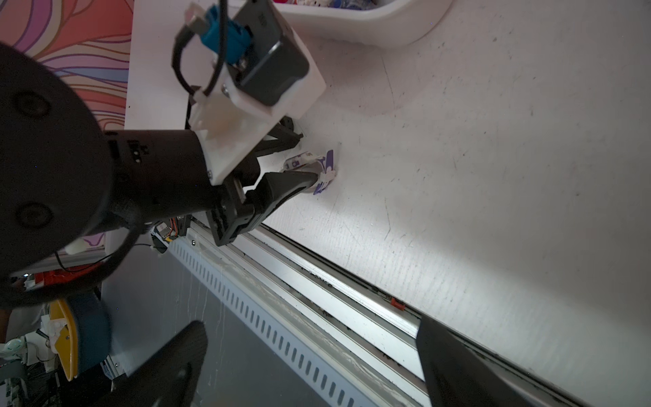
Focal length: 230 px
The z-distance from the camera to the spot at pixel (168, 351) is 7.5 cm.
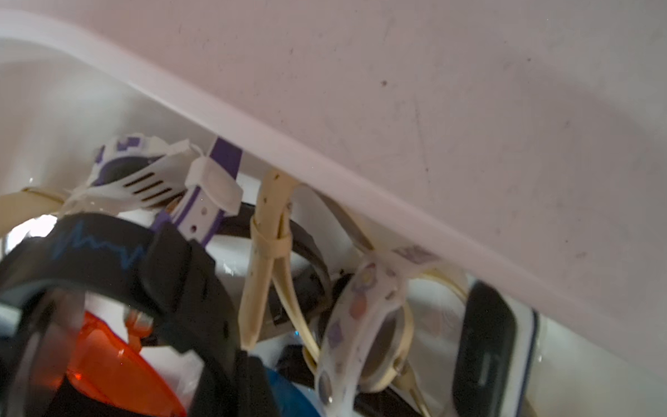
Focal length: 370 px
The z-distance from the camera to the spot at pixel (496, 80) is 13.9 cm.
